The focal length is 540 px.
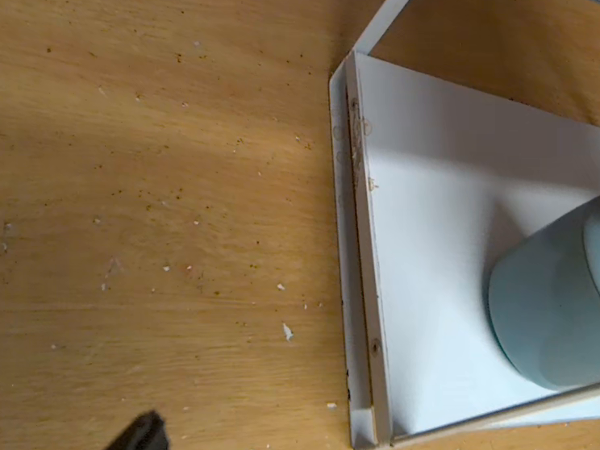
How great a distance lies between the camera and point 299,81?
13.39 inches

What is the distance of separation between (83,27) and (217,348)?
6.68 inches

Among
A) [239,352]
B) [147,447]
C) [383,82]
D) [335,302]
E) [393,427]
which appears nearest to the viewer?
[147,447]

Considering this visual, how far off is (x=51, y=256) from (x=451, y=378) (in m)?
0.184

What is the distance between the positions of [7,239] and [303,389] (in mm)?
140

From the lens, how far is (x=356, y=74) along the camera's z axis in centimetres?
31.0

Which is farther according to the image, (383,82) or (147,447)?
(383,82)

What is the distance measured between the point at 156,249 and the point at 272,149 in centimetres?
8.4

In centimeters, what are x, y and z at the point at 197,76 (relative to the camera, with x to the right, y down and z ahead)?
(-5.6, -8.0, 31.1)

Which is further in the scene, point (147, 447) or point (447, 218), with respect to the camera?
point (447, 218)

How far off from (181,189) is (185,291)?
0.048 metres

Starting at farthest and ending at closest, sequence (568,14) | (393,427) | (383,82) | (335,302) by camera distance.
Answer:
(568,14) > (383,82) > (335,302) > (393,427)

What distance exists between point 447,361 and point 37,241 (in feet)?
0.616

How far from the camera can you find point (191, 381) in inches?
10.04

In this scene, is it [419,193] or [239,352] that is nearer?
[239,352]

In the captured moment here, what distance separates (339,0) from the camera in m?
0.383

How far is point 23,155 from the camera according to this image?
0.260m

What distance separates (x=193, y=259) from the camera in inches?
10.76

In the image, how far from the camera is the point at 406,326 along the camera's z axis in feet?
0.864

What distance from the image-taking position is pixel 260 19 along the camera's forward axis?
1.131 ft

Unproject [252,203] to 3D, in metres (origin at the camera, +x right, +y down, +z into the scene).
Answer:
(-0.023, -0.012, 0.296)

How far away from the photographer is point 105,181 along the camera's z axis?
27.0cm

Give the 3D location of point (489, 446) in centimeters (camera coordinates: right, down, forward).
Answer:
(10.3, 10.9, 30.1)
